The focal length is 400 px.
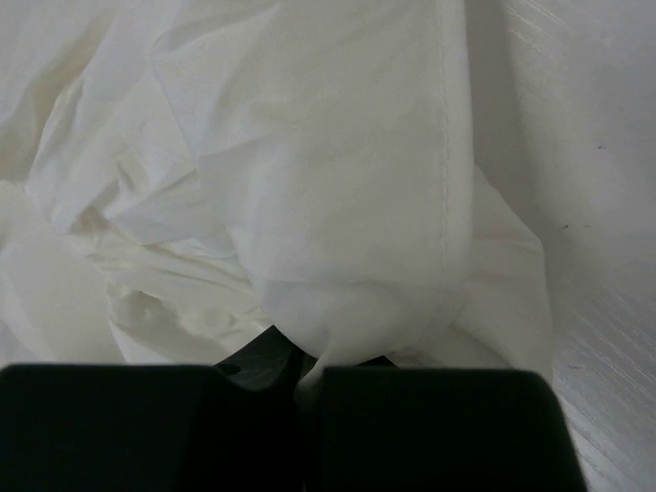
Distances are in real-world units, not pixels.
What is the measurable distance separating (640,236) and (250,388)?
0.104m

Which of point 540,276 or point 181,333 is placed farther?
point 181,333

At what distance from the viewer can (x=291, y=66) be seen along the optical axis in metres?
0.101

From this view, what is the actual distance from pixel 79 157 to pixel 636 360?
20.1 centimetres

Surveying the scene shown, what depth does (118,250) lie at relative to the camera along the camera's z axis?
0.156m

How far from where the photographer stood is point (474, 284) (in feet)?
0.348

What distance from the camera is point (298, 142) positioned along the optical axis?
0.324ft

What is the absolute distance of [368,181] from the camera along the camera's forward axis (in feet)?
0.311

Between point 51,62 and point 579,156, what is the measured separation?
0.641 ft

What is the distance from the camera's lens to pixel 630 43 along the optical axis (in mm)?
90

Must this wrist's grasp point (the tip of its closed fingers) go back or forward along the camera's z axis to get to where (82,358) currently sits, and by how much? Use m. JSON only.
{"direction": "forward", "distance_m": 0.039}

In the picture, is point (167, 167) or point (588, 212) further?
point (167, 167)

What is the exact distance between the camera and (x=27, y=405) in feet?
0.105

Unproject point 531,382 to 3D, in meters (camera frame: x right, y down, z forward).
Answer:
(0.016, 0.012, 0.034)

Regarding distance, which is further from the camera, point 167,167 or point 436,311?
point 167,167

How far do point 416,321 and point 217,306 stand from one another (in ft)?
0.255

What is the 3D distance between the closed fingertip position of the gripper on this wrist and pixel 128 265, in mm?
75

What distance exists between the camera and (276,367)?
7.6 centimetres

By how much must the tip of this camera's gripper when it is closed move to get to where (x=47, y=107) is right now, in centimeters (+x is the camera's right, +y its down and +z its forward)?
(-11.6, -7.6, 1.9)

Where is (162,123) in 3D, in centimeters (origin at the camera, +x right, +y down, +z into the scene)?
(-5.8, -4.0, 13.3)

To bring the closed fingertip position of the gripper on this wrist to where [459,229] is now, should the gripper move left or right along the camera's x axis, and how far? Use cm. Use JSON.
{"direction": "right", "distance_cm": 3.5}

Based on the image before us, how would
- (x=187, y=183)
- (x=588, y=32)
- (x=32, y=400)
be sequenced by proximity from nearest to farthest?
(x=32, y=400)
(x=588, y=32)
(x=187, y=183)

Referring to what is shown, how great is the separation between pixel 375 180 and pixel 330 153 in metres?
0.013

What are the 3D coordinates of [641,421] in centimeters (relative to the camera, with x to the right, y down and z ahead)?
(8.5, 5.0, 11.1)

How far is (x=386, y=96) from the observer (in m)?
0.096

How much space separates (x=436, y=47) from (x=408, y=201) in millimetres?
37

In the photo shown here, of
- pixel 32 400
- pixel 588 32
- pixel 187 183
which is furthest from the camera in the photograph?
pixel 187 183
